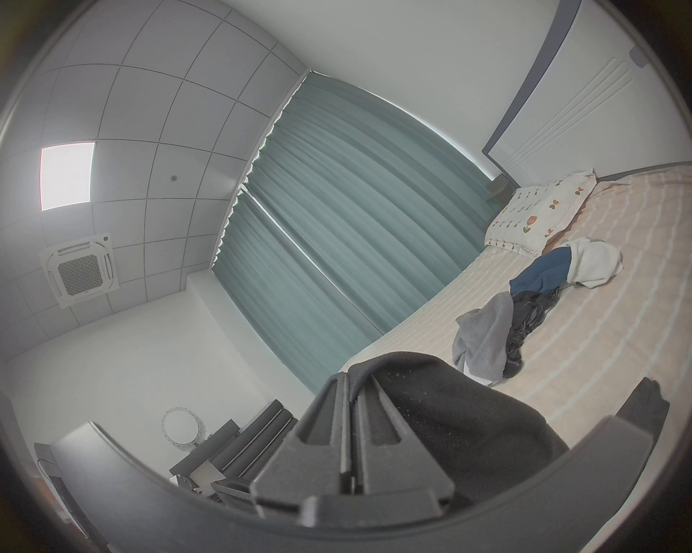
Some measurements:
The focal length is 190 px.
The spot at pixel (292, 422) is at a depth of 207 cm.
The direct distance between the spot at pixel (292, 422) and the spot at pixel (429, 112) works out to 358 cm.
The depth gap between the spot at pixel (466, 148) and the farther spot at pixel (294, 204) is 84 cm.
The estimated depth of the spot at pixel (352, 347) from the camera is 204 cm.
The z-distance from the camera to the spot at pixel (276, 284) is 228 cm.
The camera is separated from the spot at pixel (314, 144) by 165 cm.
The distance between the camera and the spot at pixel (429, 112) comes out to 101 cm.
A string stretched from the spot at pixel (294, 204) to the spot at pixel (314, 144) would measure 67 cm.
